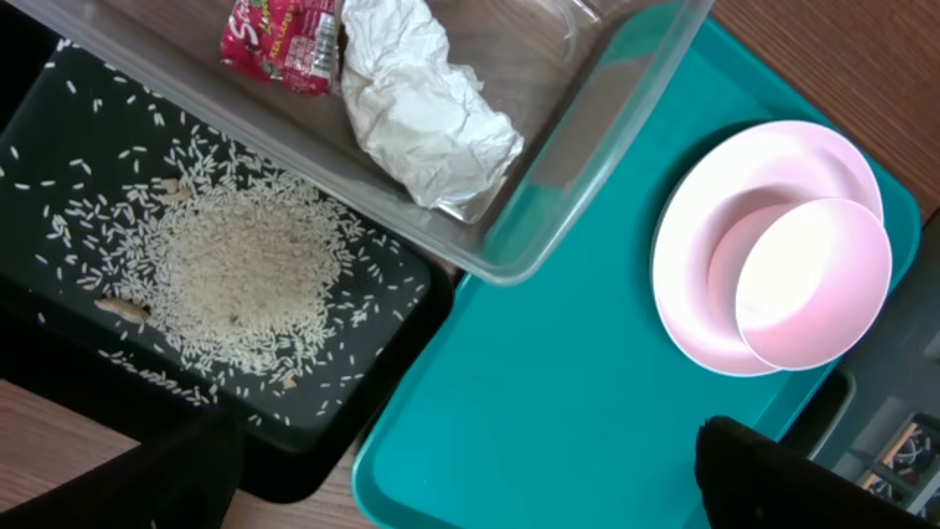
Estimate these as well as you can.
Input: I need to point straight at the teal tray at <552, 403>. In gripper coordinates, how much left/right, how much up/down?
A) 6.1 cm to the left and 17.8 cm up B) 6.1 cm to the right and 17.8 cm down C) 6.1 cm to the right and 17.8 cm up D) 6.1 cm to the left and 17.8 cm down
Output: B
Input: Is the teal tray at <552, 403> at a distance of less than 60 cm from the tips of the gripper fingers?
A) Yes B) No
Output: A
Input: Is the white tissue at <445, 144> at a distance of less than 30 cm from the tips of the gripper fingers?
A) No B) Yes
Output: B
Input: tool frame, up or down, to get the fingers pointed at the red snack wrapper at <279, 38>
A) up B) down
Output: A
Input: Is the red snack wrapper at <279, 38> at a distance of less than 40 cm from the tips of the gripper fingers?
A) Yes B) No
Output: A
